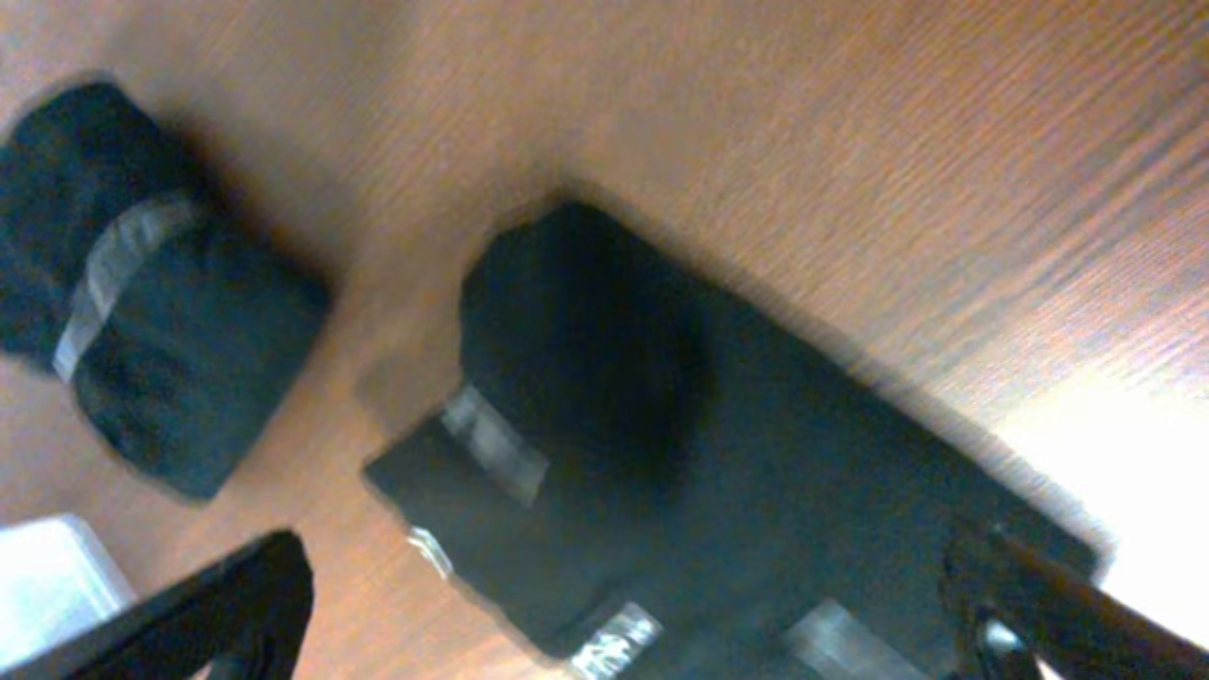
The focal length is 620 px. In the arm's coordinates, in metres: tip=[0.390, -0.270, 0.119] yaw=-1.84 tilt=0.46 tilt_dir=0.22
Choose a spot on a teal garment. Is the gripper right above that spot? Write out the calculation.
Teal garment: at (195, 356)
Where the gripper would land: (678, 429)
Error right in the picture: about -0.183 m
Error up in the picture: about 0.022 m
Picture right, in the arm's axes = (cos(yaw), sin(yaw)) = (cos(-1.84), sin(-1.84)) = (-0.266, -0.964)
Picture up, in the arm's axes = (-sin(yaw), cos(yaw)) = (0.964, -0.266)
Move = error right * picture right + error up * picture up = -0.183 * (-0.266, -0.964) + 0.022 * (0.964, -0.266) = (0.070, 0.171) m
New position = tip + move = (0.390, -0.270) + (0.070, 0.171) = (0.460, -0.099) m
Length of the move = sqrt(0.070^2 + 0.171^2) = 0.185 m
Lined up (within 0.02 m)? 0.185 >= 0.02, so no
